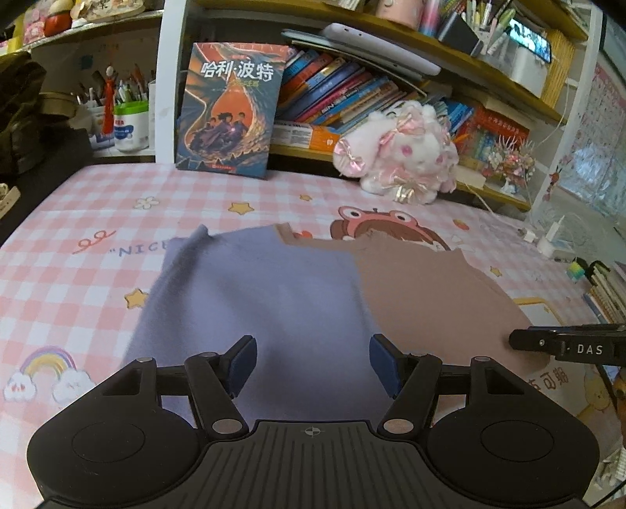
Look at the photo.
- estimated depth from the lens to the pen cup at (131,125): 45.5 cm
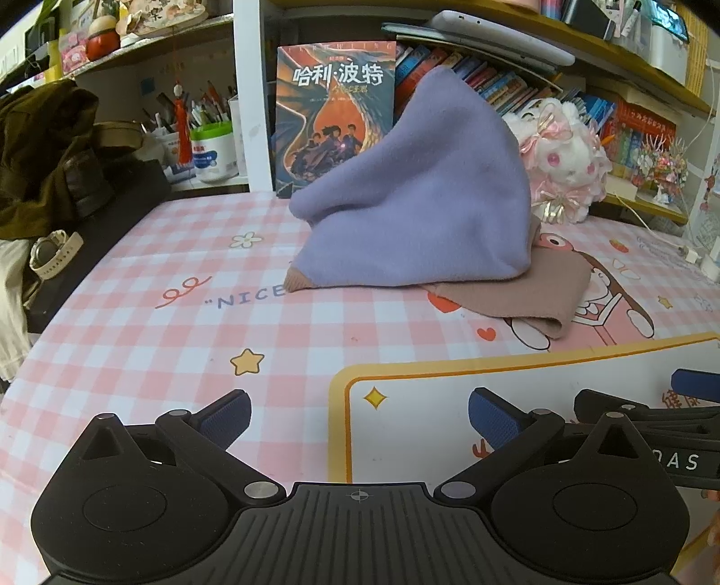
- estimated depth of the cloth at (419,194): 29.9 cm
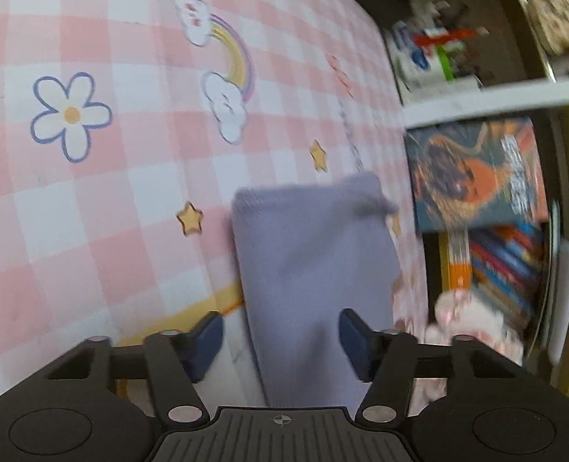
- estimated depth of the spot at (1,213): 8.5 cm
